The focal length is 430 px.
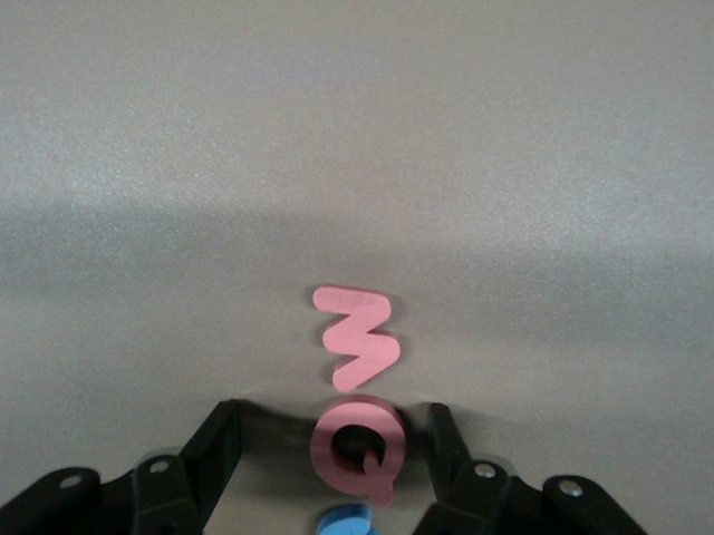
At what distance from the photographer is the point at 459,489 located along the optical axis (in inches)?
4.07

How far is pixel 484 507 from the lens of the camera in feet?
0.316

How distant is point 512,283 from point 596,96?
66 mm

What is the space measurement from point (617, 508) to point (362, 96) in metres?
0.132

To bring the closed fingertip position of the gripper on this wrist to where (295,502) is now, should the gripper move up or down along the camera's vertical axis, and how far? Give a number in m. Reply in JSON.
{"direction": "down", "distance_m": 0.020}

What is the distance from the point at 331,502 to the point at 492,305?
8.9 cm

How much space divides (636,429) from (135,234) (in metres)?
0.184

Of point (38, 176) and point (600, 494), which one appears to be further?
point (38, 176)

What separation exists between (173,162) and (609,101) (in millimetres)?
145

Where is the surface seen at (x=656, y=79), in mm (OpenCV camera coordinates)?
(95, -62, 138)

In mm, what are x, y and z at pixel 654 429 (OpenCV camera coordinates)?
(101, 54, 147)

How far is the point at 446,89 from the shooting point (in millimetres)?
140

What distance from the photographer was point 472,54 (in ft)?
0.456

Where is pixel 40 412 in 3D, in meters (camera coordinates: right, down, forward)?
(-0.114, 0.050, 0.153)

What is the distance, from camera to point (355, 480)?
0.472ft

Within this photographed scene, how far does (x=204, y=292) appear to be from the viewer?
0.148 m

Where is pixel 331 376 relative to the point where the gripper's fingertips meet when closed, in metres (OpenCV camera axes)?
(0.000, -0.026, -0.016)

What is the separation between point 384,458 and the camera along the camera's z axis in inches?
5.61

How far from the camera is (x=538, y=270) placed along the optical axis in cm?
14.4

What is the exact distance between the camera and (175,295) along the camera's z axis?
0.148m

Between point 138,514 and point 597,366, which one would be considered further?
point 597,366

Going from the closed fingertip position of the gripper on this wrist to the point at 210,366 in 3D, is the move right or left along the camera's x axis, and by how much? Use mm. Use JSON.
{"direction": "left", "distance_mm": 42}

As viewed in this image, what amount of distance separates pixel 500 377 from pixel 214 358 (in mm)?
98

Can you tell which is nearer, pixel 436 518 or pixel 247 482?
pixel 436 518

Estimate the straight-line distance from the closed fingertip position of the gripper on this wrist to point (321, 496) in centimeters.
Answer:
2.1
